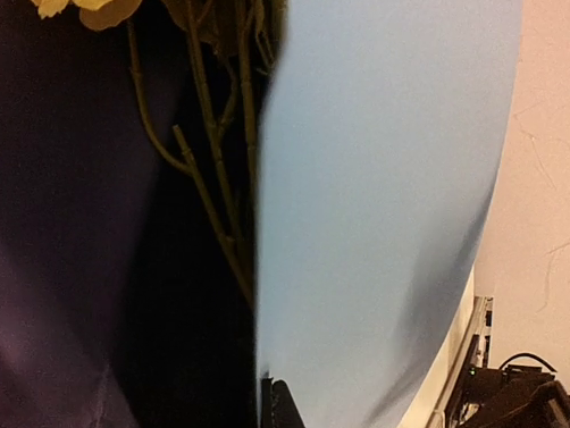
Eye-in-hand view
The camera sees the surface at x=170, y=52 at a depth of 0.123 m.
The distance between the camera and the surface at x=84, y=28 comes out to 0.097 m.
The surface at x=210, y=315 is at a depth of 0.141 m.
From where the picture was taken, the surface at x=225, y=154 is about 0.141 m away.
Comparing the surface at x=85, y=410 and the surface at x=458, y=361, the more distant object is the surface at x=458, y=361.
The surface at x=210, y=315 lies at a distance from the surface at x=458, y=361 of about 0.539 m.
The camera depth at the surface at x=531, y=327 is 0.632 m.
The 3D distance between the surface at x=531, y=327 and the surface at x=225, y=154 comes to 0.747 m.
